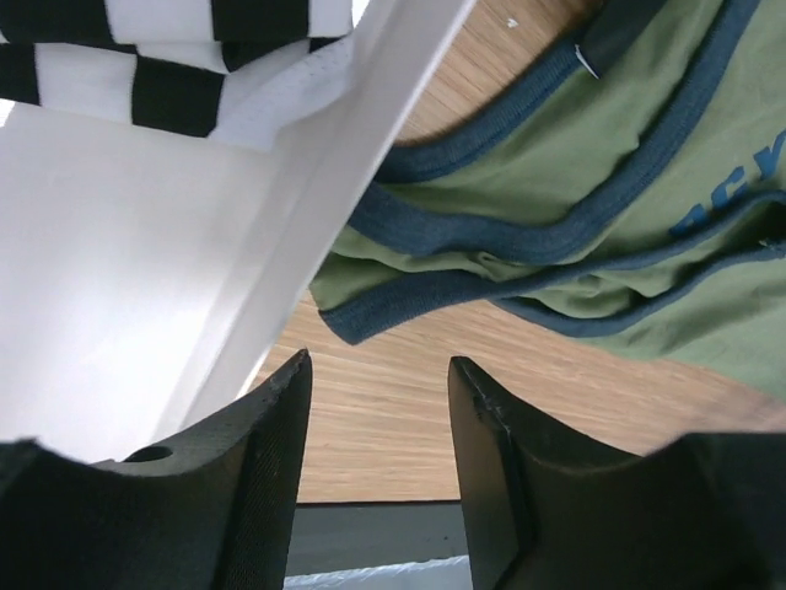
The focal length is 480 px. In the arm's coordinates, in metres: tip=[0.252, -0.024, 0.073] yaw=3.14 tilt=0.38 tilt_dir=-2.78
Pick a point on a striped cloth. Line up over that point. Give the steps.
Striped cloth: pixel (225, 70)
Going straight down, the gripper lands at: (332, 252)
Gap right in the image ≈ -0.027 m
Gap up in the image ≈ 0.079 m
Image right, in the arm's axes = (cos(yaw), sin(yaw)) = (cos(3.14), sin(3.14)) = (-1.000, 0.002)
Image up, in the arm's axes = (-sin(yaw), cos(yaw)) = (-0.002, -1.000)
Move = gap right × image right + gap up × image up = -0.027 × (-1.000, 0.002) + 0.079 × (-0.002, -1.000) = (0.027, -0.079) m
New position = tip + move = (0.252, -0.024) + (0.027, -0.079) = (0.279, -0.103) m
Distance to move = √(0.027² + (-0.079)²) = 0.083 m
Lined up before the move (within 0.02 m)? 0.083 ≥ 0.02, so no
